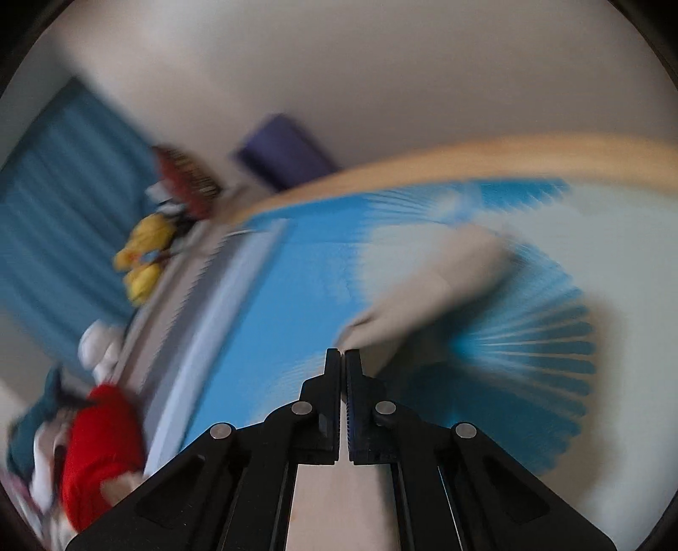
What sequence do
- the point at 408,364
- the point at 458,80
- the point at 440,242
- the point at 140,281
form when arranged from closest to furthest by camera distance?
the point at 408,364
the point at 440,242
the point at 458,80
the point at 140,281

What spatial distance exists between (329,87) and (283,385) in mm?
750

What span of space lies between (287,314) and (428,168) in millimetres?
295

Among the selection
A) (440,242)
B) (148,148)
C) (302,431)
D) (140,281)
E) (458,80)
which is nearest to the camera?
(302,431)

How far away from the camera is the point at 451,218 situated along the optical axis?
277 millimetres

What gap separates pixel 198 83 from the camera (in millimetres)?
720

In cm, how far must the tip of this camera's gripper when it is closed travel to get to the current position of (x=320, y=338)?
19.3

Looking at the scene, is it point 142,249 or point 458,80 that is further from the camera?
point 142,249

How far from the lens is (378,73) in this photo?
490mm

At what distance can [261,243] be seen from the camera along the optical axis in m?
0.608

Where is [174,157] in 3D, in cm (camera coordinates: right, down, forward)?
(-63.0, -49.5, 76.1)

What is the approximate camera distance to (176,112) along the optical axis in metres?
0.724

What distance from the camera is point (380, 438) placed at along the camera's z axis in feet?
0.232

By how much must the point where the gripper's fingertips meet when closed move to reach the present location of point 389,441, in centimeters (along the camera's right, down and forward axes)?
(1.4, 1.0, -6.0)

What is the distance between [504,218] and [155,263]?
1136 mm

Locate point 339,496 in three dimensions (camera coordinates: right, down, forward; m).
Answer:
(-0.001, 0.177, 0.171)

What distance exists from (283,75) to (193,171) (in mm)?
502

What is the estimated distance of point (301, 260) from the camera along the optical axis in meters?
0.458

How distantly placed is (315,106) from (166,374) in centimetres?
95.9

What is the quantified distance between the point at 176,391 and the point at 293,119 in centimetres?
89.7

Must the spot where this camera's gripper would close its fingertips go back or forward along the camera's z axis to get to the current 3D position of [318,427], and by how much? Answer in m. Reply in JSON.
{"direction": "back", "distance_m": 0.053}

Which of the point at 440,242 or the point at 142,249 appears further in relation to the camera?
the point at 142,249

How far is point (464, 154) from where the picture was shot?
28.0cm

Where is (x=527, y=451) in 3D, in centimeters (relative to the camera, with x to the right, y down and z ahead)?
(12.8, 11.1, 11.7)

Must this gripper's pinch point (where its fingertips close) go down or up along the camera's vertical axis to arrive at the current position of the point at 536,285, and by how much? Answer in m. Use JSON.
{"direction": "up", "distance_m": 0.038}

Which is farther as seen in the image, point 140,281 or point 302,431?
point 140,281

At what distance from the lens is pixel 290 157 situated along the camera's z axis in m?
0.794
